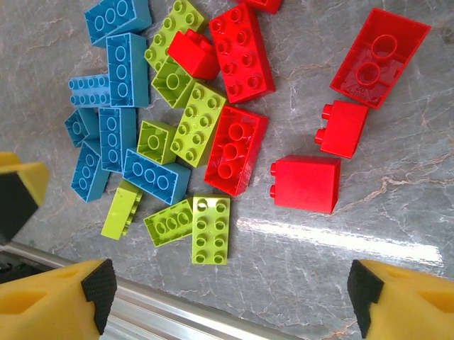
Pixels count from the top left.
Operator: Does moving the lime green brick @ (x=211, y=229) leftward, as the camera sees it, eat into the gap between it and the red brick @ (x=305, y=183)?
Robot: no
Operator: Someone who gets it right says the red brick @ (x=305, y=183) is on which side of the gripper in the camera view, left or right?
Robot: right
